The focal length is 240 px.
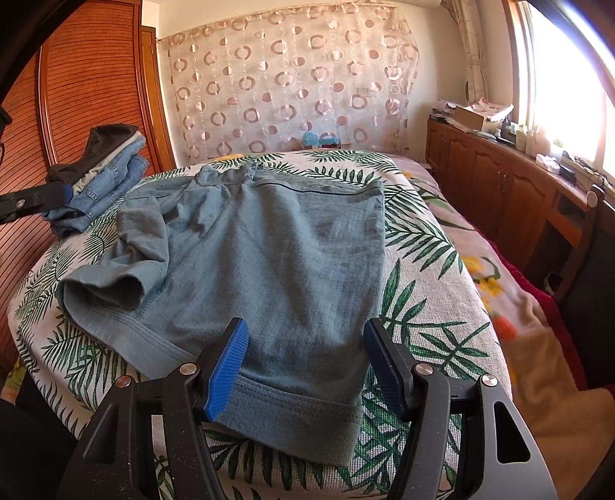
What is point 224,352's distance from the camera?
8.8cm

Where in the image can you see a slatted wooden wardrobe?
(77, 96)

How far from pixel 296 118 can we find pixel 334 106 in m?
0.35

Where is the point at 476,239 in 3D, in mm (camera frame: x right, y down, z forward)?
(524, -70, 589)

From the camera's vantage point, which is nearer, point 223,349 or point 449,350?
point 223,349

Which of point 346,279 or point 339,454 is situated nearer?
point 339,454

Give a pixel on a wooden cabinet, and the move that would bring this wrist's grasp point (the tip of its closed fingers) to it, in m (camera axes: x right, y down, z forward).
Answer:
[500, 188], offset (1.053, -0.435, 0.785)

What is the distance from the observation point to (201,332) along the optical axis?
5.06 inches

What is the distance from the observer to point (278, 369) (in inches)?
4.43

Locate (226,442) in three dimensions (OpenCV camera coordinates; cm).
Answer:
(-3.8, 8.6, 8.4)

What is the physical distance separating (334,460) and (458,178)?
1780 mm

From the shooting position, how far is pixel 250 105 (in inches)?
67.87

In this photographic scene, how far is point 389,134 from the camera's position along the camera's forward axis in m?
1.76

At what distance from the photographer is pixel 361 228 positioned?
203 millimetres

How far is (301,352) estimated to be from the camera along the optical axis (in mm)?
118

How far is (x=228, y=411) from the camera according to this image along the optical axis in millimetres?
92

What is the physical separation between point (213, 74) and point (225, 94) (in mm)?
252

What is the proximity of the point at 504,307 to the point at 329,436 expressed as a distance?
1.747 ft

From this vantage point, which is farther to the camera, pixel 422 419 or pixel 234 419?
pixel 234 419
